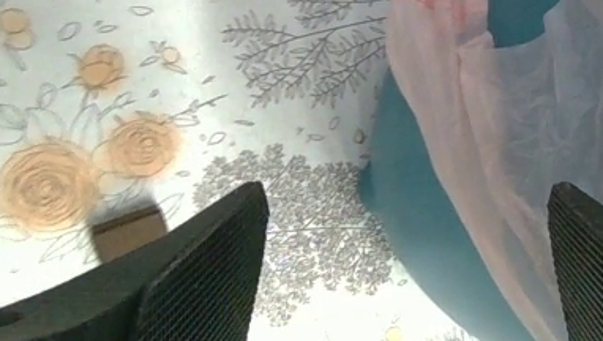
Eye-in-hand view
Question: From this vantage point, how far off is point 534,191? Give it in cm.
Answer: 16.6 centimetres

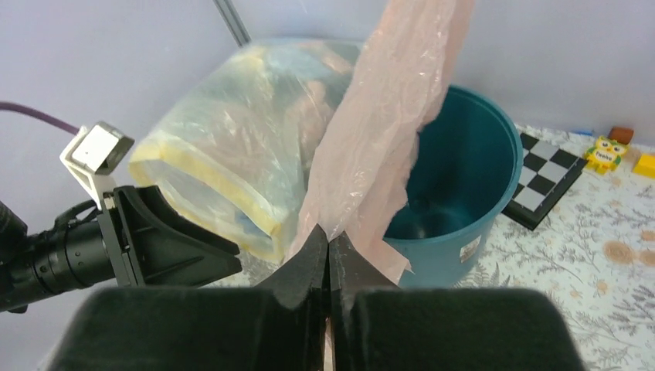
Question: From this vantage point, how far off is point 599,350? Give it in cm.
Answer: 46.8 centimetres

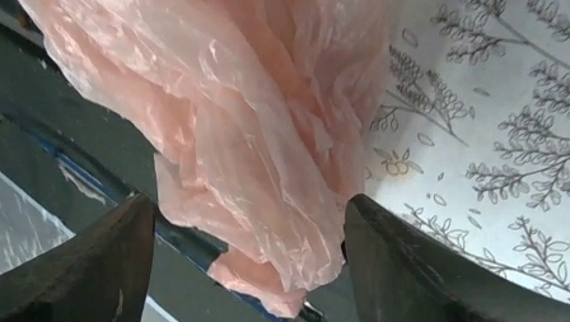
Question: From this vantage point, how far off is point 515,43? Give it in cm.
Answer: 16.8 centimetres

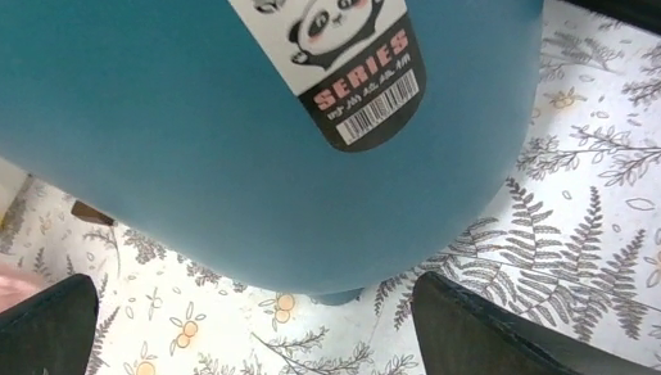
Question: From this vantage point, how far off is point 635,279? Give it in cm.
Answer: 25.4 centimetres

